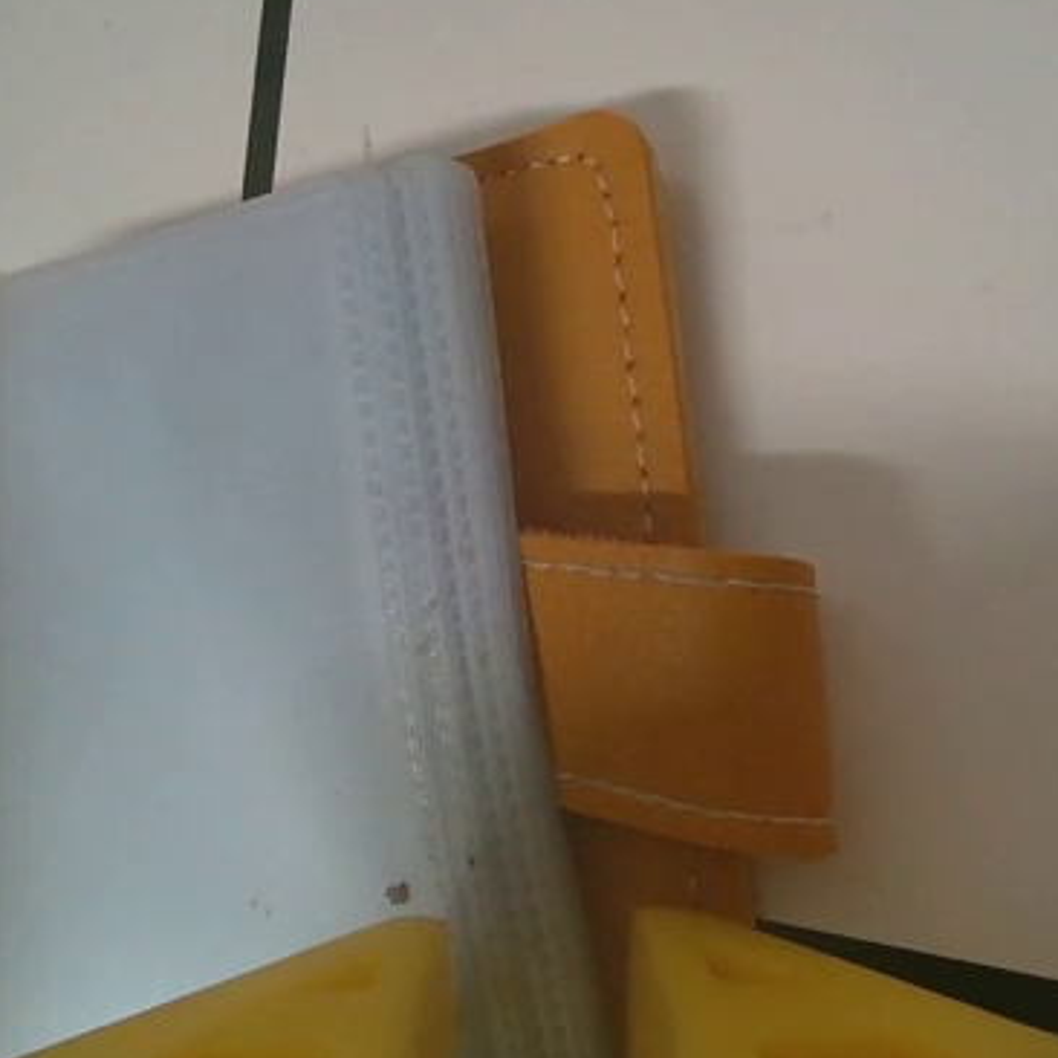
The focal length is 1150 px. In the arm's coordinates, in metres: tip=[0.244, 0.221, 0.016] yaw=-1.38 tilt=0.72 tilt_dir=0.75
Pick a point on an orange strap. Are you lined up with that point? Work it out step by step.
Orange strap: at (677, 686)
Going straight down, the gripper lands at: (544, 974)
Gap right in the image ~ 0.014 m
Gap up in the image ~ 0.024 m
Image right, in the arm's axes = (cos(yaw), sin(yaw)) = (cos(-1.38), sin(-1.38)) = (0.190, -0.982)
Image up, in the arm's axes = (-sin(yaw), cos(yaw)) = (0.982, 0.190)
Move = gap right * image right + gap up * image up = 0.014 * (0.190, -0.982) + 0.024 * (0.982, 0.190) = (0.026, -0.009) m
New position = tip + move = (0.244, 0.221) + (0.026, -0.009) = (0.270, 0.212) m
Length of the move = sqrt(0.026**2 + (-0.009)**2) = 0.028 m
Lined up (within 0.02 m)? 0.028 >= 0.02, so no
